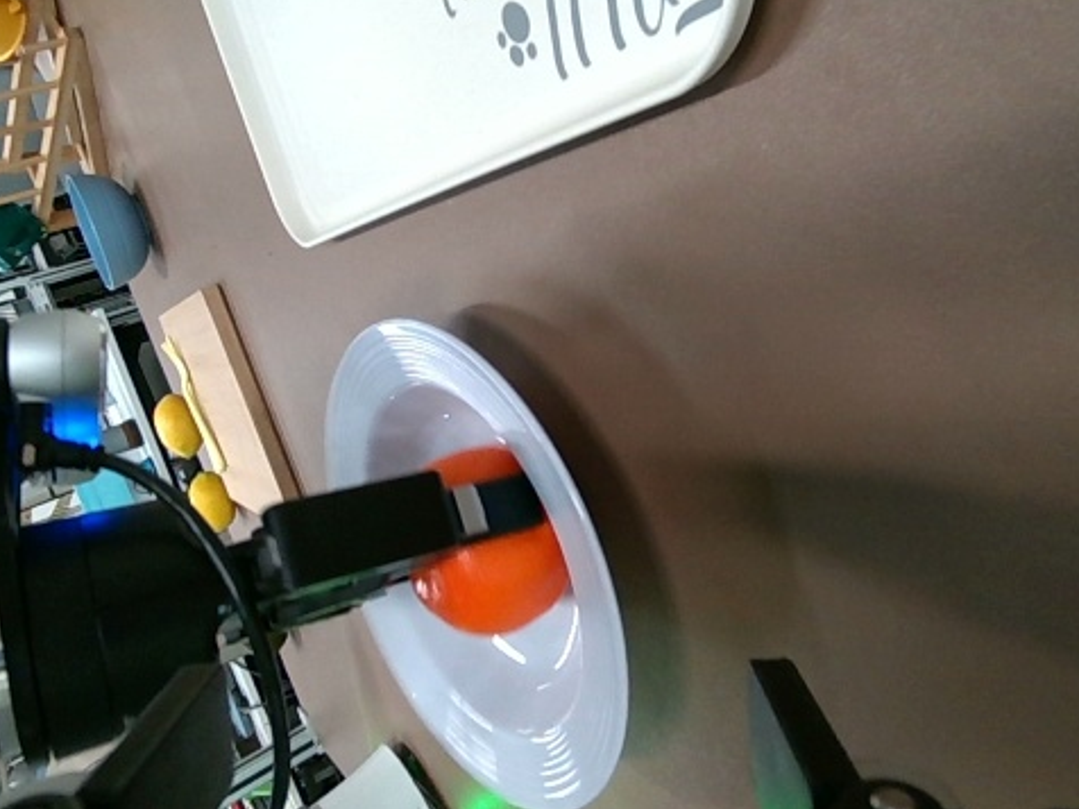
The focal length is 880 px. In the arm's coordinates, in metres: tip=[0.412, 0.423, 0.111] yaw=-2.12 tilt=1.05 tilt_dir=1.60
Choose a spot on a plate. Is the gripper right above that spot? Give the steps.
Plate: at (527, 703)
Spot straight below the gripper: (872, 449)
Offset right in the image ≈ -0.119 m
Offset up in the image ≈ -0.227 m
Image right, in the arm's axes = (cos(yaw), sin(yaw)) = (cos(-2.12), sin(-2.12)) = (-0.522, -0.853)
Image up, in the arm's axes = (-sin(yaw), cos(yaw)) = (0.853, -0.522)
Move = offset right * image right + offset up * image up = -0.119 * (-0.522, -0.853) + (-0.227) * (0.853, -0.522) = (-0.132, 0.220) m
Goal = tip + move = (0.412, 0.423) + (-0.132, 0.220) = (0.280, 0.643) m
Length of the move = sqrt((-0.132)^2 + 0.220^2) = 0.257 m
Lined up (within 0.02 m)? 0.257 >= 0.02, so no
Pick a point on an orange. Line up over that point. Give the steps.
Orange: at (490, 588)
Spot straight below the gripper: (872, 449)
Offset right in the image ≈ -0.109 m
Offset up in the image ≈ -0.123 m
Image right, in the arm's axes = (cos(yaw), sin(yaw)) = (cos(-2.12), sin(-2.12)) = (-0.522, -0.853)
Image up, in the arm's axes = (-sin(yaw), cos(yaw)) = (0.853, -0.522)
Move = offset right * image right + offset up * image up = -0.109 * (-0.522, -0.853) + (-0.123) * (0.853, -0.522) = (-0.048, 0.157) m
Goal = tip + move = (0.412, 0.423) + (-0.048, 0.157) = (0.364, 0.580) m
Length of the move = sqrt((-0.048)^2 + 0.157^2) = 0.164 m
Lined up already (within 0.02 m)? 0.164 >= 0.02, so no
